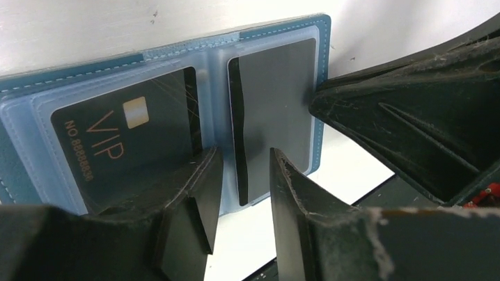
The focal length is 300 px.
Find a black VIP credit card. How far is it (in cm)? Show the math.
Position in the image: (128, 132)
Edges: (69, 164), (198, 121)
Size in pixels = sqrt((198 - 69)^2 + (164 - 121)^2) = 136 px
Actual size ≈ 5.2 cm
Depth = focal length * actual size / size in pixels = 300 * 5.2 / 136 = 11.5 cm
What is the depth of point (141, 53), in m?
0.11
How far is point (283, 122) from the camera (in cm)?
16.6
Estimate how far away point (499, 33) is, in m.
0.13
